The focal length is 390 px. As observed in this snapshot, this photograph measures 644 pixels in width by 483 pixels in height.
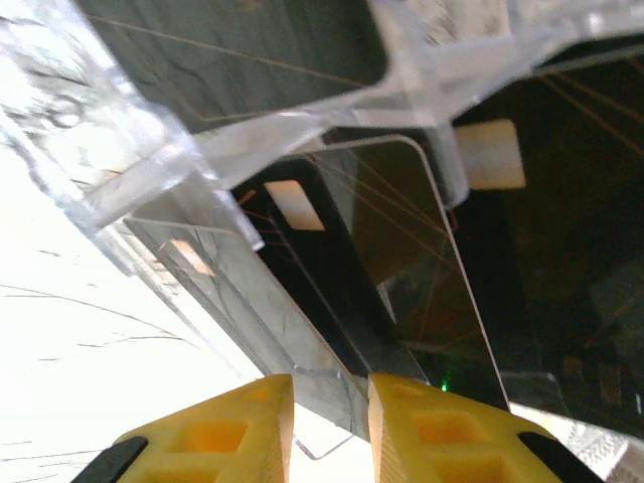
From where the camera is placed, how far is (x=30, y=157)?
0.09 metres

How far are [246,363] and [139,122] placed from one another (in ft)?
0.28

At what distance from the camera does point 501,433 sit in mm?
63

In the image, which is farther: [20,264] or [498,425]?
[20,264]

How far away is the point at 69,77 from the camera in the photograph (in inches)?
3.43

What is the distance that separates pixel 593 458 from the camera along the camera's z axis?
0.32 metres

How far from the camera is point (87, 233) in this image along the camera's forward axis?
3.95 inches

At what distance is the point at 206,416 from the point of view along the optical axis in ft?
0.23

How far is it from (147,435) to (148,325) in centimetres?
5.7

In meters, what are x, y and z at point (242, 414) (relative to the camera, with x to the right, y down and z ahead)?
(-0.015, 0.031, 0.071)

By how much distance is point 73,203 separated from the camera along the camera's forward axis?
97 mm

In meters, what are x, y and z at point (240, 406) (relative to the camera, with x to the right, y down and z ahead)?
(-0.016, 0.031, 0.074)

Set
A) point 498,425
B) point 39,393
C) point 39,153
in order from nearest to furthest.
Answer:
1. point 498,425
2. point 39,153
3. point 39,393

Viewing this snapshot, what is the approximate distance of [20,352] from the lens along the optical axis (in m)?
0.10

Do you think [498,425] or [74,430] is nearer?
[498,425]

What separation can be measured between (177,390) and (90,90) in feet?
0.31

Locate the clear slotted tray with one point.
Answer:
[120, 152]

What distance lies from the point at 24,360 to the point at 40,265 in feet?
0.10
